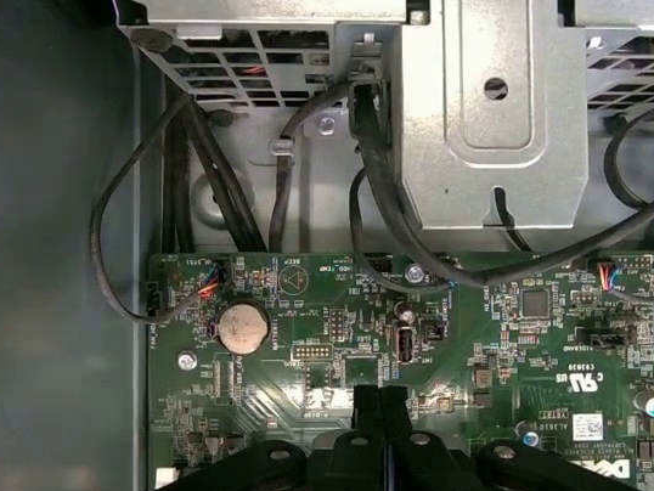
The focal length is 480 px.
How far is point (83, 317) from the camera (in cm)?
15.3
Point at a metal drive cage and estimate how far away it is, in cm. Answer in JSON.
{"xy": [494, 152], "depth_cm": 12.2}
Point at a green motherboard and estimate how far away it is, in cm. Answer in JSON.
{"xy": [548, 343], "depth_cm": 20.4}
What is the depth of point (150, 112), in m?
0.198
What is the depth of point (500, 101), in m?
0.123
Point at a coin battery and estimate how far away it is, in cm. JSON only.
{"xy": [241, 327], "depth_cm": 19.4}
